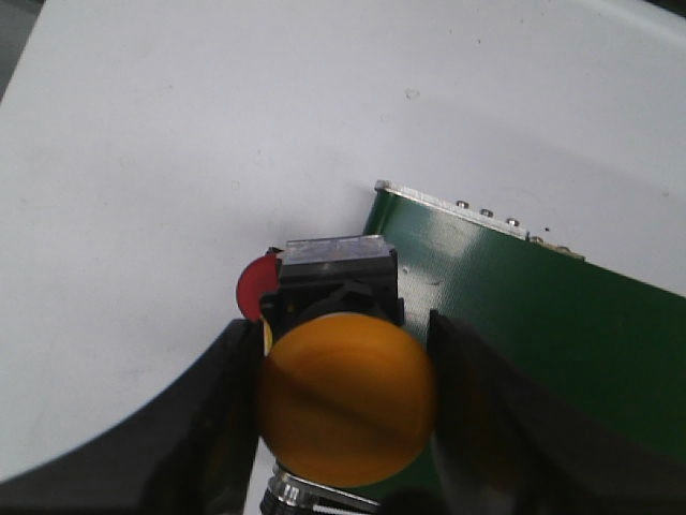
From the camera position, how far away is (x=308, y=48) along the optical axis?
0.339m

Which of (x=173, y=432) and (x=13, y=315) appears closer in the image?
(x=173, y=432)

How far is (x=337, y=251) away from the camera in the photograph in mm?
153

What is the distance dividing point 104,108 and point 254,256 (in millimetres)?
131

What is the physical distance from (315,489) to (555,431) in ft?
0.709

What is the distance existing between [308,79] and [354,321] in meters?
0.259

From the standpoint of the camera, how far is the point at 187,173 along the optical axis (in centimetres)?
33.2

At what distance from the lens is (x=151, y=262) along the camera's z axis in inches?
12.94

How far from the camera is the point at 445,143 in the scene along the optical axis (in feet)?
1.126

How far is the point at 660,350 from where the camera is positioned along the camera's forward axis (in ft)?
0.907

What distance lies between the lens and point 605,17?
1.155ft

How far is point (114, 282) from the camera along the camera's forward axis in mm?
327

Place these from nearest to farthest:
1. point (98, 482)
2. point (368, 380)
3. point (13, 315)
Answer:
point (98, 482) < point (368, 380) < point (13, 315)

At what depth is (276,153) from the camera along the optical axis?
33.6 cm

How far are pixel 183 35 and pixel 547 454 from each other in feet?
1.092

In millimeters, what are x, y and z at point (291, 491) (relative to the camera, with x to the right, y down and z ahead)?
(-26, 127, 261)

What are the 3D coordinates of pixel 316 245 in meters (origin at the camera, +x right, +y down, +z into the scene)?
(-0.008, 0.004, 0.162)

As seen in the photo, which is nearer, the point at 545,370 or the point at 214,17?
the point at 545,370

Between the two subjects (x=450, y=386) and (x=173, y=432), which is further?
(x=450, y=386)

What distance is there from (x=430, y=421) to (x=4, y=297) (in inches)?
12.15

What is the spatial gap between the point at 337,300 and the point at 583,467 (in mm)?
76

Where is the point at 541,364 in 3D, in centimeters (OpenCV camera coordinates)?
(10.2, 6.7, 27.2)

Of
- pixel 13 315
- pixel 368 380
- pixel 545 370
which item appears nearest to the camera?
pixel 368 380
